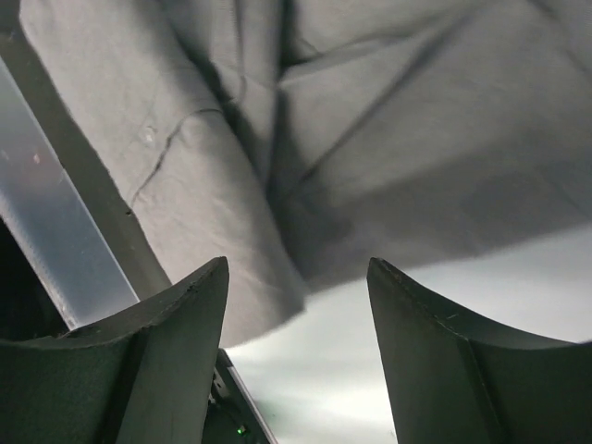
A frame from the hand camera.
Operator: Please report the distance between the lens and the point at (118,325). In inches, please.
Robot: roughly 3.2 in
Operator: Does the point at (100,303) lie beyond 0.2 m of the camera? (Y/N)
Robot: Y
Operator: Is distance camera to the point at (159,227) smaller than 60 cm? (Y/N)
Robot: Y
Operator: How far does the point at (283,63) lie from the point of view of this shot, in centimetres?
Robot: roughly 18.6 cm
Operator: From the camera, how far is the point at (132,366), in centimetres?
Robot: roughly 6.7 cm
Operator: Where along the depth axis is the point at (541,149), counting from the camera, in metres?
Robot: roughly 0.138 m
